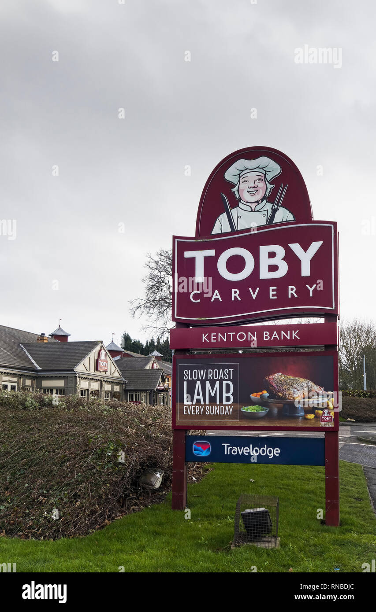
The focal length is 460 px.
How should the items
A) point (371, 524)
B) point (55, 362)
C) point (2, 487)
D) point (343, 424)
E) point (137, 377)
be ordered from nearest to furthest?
1. point (371, 524)
2. point (2, 487)
3. point (343, 424)
4. point (55, 362)
5. point (137, 377)

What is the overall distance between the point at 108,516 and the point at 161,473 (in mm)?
1867

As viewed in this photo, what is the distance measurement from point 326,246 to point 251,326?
2036 mm

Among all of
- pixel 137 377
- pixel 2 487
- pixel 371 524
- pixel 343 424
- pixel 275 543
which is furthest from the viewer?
pixel 137 377

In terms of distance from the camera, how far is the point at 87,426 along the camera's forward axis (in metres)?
11.1

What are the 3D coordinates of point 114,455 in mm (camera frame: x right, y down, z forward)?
(-1496, 3050, 9344)

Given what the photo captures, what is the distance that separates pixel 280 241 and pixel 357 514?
5.30 metres

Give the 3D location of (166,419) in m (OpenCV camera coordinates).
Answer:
(-0.61, 3.30, 13.36)

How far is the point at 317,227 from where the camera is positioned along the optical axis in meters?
8.66

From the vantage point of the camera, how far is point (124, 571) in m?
5.90

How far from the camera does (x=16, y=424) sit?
510 inches

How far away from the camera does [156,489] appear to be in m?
9.95

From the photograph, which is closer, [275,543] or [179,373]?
[275,543]

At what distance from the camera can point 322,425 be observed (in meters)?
7.91

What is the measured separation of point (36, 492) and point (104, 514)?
1.54m

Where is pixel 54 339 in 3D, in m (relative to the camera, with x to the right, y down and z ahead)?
(-12.84, 3.20, 44.19)

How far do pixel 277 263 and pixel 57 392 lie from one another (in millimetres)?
26525

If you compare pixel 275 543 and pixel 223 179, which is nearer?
pixel 275 543

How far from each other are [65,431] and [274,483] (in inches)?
199

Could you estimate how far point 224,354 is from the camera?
876cm

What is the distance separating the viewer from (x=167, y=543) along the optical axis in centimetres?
696

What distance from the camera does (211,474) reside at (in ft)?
39.4
